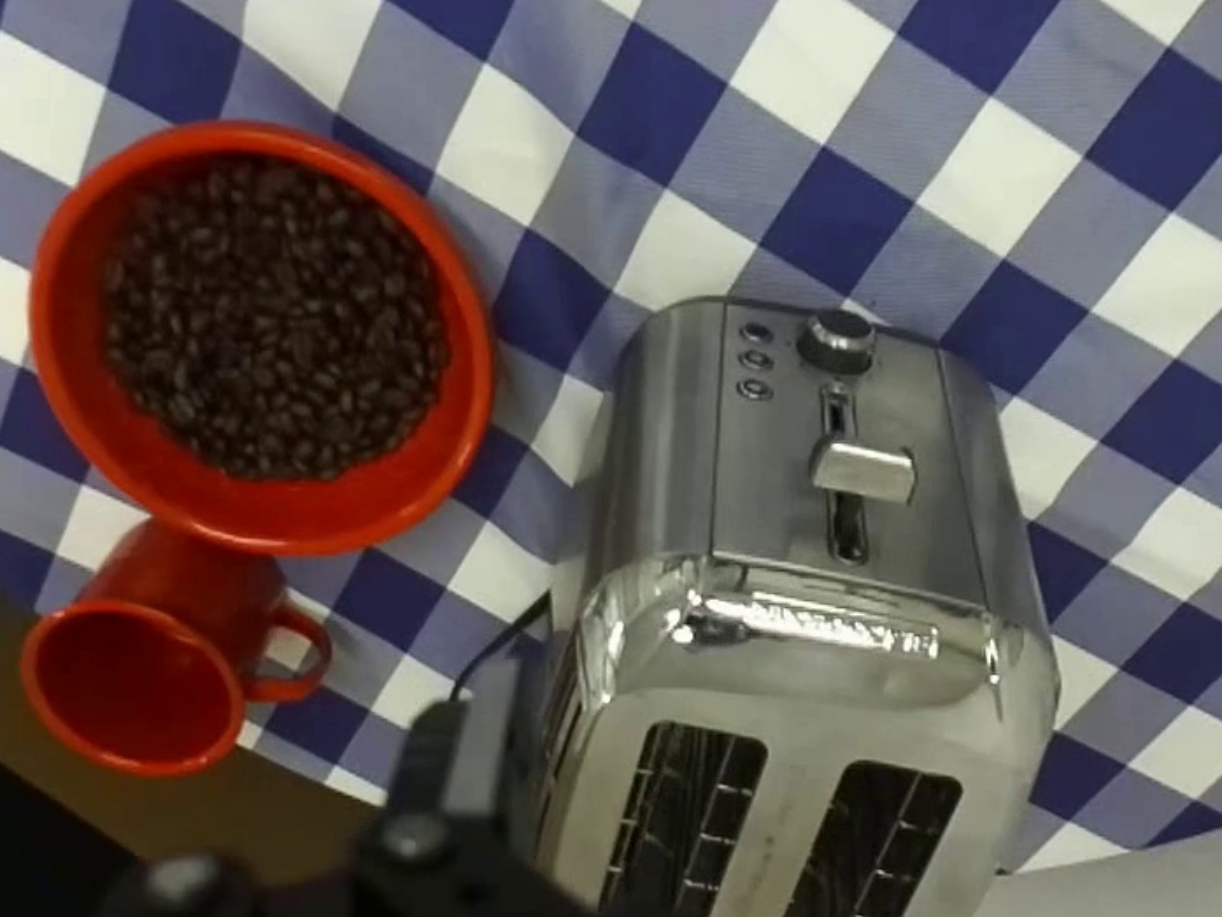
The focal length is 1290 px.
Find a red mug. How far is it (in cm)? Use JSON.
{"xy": [137, 663], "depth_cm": 56.7}
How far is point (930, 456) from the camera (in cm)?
42.7
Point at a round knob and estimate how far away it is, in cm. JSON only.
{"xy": [838, 335], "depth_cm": 44.7}
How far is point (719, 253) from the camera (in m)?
0.487
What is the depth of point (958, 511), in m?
0.409
